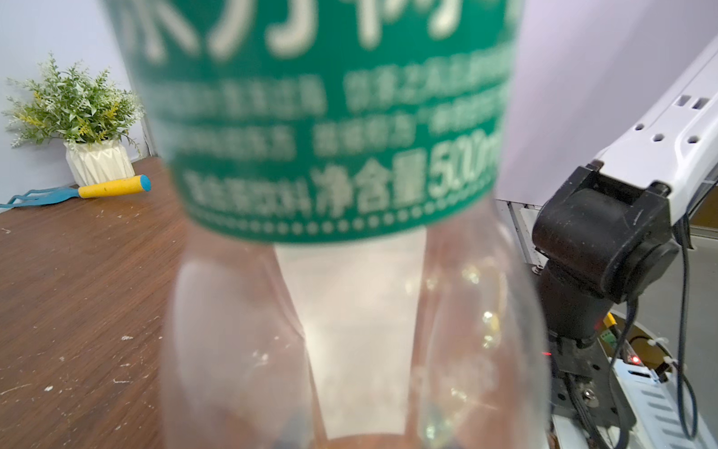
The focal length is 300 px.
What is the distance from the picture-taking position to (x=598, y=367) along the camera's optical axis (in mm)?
265

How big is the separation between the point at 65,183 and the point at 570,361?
0.804 meters

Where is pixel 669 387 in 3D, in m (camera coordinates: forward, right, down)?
(0.265, 0.275, 0.135)

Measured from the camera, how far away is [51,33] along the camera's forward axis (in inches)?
20.19

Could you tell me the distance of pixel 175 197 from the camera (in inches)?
19.83

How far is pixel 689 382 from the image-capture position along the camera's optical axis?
0.910ft

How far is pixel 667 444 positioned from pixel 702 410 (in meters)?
0.065

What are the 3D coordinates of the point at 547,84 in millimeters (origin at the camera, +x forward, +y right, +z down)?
(480, 290, -201)

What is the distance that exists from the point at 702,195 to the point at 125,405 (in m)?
0.460

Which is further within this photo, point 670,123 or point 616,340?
point 616,340

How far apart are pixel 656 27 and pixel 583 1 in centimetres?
10.4

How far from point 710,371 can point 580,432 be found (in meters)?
0.180

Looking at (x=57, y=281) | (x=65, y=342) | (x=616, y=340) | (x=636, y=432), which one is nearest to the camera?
(x=636, y=432)

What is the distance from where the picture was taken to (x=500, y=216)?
503 mm

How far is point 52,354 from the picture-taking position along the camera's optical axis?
9.90 inches

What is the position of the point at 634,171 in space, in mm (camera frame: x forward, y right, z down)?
(231, 206, -37)

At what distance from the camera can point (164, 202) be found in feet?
1.589

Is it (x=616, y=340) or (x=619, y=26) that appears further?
(x=619, y=26)

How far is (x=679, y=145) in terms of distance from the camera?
0.731ft

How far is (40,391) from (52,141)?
0.493m

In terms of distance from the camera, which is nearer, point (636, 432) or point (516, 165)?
point (636, 432)

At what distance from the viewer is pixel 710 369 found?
293mm

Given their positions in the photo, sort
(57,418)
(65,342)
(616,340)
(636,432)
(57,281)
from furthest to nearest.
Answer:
(57,281) → (616,340) → (65,342) → (636,432) → (57,418)
